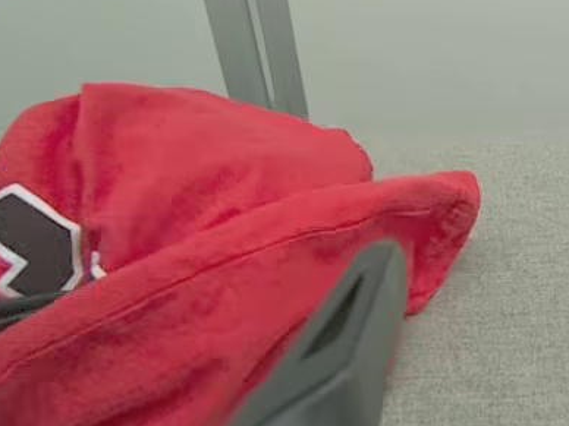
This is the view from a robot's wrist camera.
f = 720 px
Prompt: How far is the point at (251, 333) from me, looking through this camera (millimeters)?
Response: The z-distance from the camera to the point at (251, 333) is 241 mm.

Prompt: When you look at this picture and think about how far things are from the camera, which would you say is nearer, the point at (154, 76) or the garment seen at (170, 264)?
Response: Depth-wise, of the point at (154, 76) and the garment seen at (170, 264), the nearer is the garment seen at (170, 264).

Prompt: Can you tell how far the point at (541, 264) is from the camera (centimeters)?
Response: The estimated depth of the point at (541, 264) from the camera is 29.9 cm.

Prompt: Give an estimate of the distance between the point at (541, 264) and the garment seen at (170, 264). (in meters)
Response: Straight-line distance, the point at (541, 264) to the garment seen at (170, 264): 0.153 m.

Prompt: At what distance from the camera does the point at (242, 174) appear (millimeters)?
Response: Seen from the camera, the point at (242, 174) lies at a depth of 269 mm.

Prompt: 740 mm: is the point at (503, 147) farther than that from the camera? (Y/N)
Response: N.

